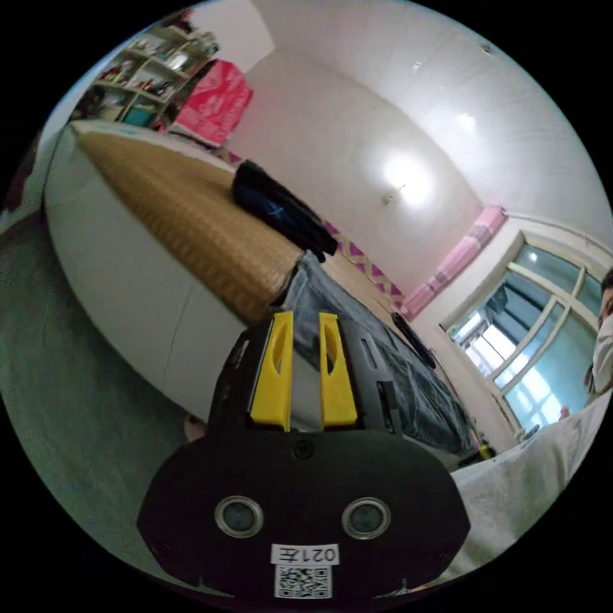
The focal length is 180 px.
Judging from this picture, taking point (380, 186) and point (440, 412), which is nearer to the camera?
point (440, 412)

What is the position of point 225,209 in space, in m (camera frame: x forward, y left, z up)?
(0.400, 0.227, 0.268)

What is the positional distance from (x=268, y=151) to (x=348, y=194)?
53.07 inches

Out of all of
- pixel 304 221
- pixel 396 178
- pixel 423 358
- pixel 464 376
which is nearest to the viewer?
pixel 304 221

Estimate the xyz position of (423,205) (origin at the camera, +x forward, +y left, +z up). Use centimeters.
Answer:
(209.0, -165.7, 155.0)

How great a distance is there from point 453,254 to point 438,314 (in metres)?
1.017

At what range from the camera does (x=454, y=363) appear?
1.574 metres

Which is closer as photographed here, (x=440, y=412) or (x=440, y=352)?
(x=440, y=412)

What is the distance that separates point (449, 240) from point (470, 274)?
0.659 metres

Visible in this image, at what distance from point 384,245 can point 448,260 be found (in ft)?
3.505

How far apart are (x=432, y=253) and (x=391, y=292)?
946mm

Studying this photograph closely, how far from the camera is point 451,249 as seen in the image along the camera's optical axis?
2.290 meters

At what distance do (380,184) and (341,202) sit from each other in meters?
0.642

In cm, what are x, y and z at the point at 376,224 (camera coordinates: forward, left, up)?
(233.7, -94.4, 124.9)

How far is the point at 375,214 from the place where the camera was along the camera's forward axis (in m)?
2.271

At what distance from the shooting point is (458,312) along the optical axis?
6.461ft

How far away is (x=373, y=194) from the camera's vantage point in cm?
213.3

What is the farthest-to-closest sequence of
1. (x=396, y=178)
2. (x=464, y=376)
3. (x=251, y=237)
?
(x=396, y=178), (x=464, y=376), (x=251, y=237)

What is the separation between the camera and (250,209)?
0.547 meters

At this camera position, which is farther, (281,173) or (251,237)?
(281,173)

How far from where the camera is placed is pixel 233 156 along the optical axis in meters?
2.086

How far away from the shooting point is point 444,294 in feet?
7.392

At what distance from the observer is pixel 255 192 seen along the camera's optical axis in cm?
52.7
